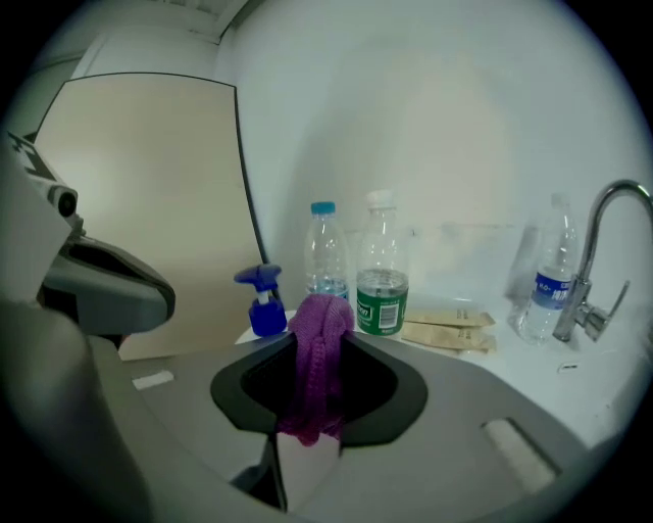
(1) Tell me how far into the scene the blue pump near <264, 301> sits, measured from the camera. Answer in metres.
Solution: Looks like 0.119 metres.
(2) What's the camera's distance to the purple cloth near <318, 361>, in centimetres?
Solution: Around 8.1 centimetres.
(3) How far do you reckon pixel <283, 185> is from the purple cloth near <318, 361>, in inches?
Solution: Around 19.3 inches, point to point.
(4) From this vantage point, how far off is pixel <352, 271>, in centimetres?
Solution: 38.1 centimetres, roughly.
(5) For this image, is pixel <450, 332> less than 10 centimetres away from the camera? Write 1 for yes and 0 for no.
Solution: 0
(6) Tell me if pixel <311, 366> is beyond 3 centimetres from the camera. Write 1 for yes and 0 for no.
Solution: 1
